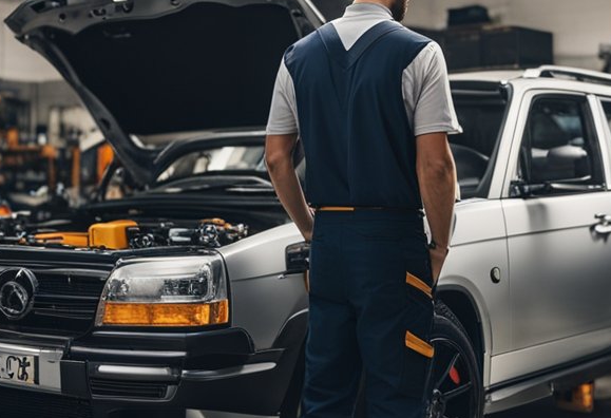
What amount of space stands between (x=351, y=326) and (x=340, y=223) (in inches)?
11.4

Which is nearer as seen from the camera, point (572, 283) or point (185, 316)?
point (185, 316)

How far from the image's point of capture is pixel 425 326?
2.83 m

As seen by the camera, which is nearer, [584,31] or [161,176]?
[161,176]

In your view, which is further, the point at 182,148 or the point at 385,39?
the point at 182,148

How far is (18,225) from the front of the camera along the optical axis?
4239mm

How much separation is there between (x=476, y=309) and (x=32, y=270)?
61.3 inches

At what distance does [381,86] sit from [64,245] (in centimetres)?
132

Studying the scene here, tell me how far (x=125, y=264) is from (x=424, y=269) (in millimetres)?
936

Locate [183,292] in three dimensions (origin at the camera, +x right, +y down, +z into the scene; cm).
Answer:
(-36, 25, 310)

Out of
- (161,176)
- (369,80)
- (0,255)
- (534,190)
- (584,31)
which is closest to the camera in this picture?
(369,80)

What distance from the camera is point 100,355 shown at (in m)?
3.10

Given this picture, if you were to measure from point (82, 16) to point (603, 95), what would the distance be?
2.34 m

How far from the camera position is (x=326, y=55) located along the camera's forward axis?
2.87m

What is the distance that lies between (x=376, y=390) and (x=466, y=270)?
995mm

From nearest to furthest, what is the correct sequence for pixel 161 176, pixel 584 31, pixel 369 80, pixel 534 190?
1. pixel 369 80
2. pixel 534 190
3. pixel 161 176
4. pixel 584 31

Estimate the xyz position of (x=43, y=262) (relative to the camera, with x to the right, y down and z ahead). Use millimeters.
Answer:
(-823, 168, 3335)

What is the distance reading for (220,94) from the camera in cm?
439

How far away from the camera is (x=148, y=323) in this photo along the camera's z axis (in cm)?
311

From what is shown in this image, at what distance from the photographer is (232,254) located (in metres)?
3.15

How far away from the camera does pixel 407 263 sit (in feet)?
9.15

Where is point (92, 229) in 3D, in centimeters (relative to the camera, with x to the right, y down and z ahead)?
(-74, 7, 367)

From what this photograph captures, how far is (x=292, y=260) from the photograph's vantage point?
3270 mm
